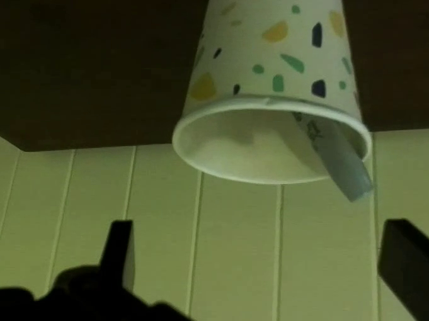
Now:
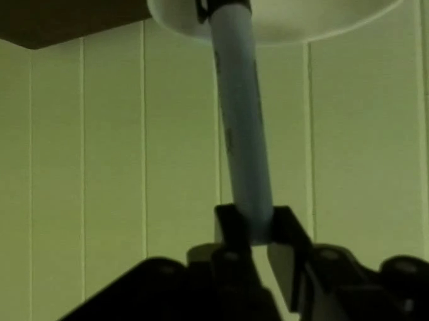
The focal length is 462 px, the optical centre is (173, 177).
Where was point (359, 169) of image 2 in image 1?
[318, 304]
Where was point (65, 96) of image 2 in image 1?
[44, 198]
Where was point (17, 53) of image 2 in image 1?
[3, 151]
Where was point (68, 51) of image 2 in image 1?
[56, 158]
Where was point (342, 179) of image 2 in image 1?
[303, 312]
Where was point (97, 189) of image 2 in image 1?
hidden
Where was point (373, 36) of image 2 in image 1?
[334, 191]
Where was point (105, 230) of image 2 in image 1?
out of view
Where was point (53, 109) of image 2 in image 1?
[30, 208]
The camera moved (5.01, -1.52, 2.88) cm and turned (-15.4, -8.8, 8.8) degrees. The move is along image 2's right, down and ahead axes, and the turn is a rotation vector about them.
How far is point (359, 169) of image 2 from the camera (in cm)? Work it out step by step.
Match in image 1: (318, 304)
Lens distortion: small
With the camera's turn undone = (318, 304) rotated by (15.4, 8.8, -8.8) degrees = (404, 151)
Shift in x = 404 − 359 = 45 px
Pixels from centre = 404 − 173 = 231 px
Depth = (focal length × move right − pixels from centre × move ahead) ÷ shift = (462 × 5.01 − 231 × 2.88) ÷ 45 = (2314.62 − 665.28) ÷ 45 = 1649.34 ÷ 45 = 36.7 cm
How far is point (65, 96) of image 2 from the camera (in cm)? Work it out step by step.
Match in image 1: (44, 198)
Lens distortion: small
With the camera's turn undone = (44, 198) rotated by (15.4, 8.8, -8.8) degrees = (111, 88)
Shift in x = 111 − 65 = 46 px
Pixels from centre = 111 − 173 = -62 px
Depth = (focal length × move right − pixels from centre × move ahead) ÷ shift = (462 × 5.01 − (-62) × 2.88) ÷ 46 = (2314.62 − (-178.56)) ÷ 46 = 2493.18 ÷ 46 = 54.2 cm
